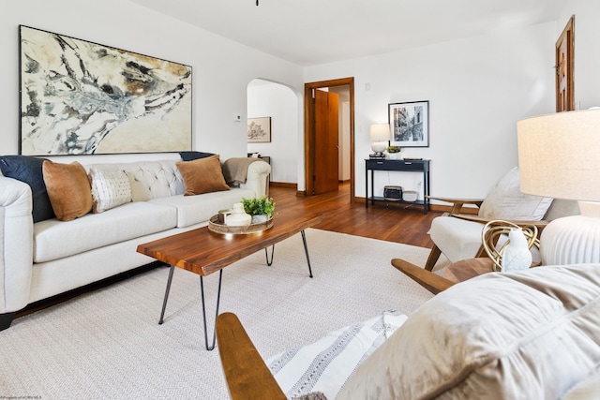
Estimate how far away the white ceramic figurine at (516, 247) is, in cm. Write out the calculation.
Endpoints: (516, 228), (516, 271)
Physical span: about 14.8 cm
Span in the image = 271 - 228 = 43 px
Focal length: about 340 px
Distance from the camera = focal length * physical span / span in the image = 340 * 14.8 / 43 = 117.0 cm
